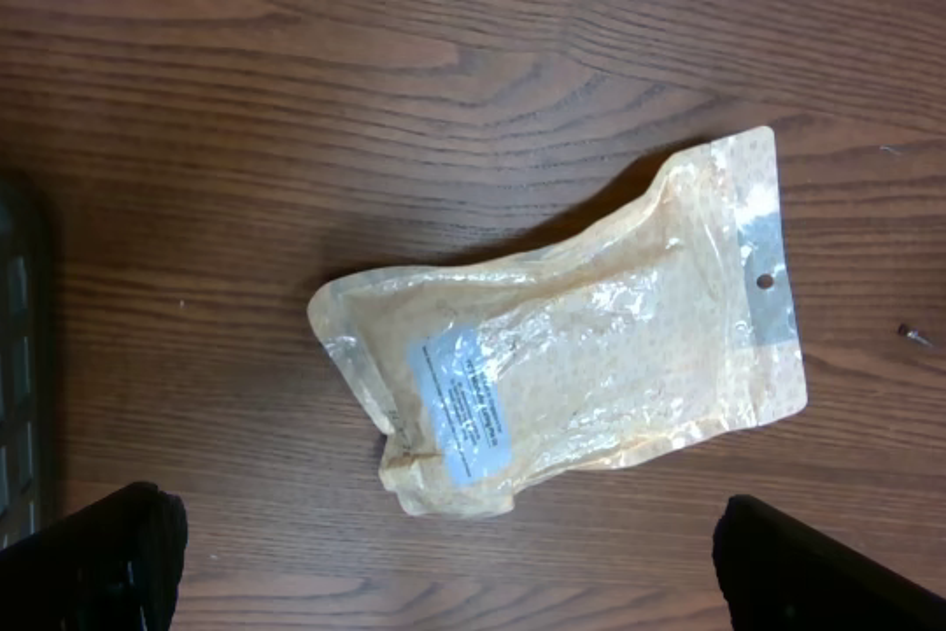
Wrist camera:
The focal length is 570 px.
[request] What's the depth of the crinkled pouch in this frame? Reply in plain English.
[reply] That's 268 millimetres.
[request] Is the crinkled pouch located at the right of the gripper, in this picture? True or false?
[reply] true
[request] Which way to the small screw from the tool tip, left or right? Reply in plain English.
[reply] Right, that's it.
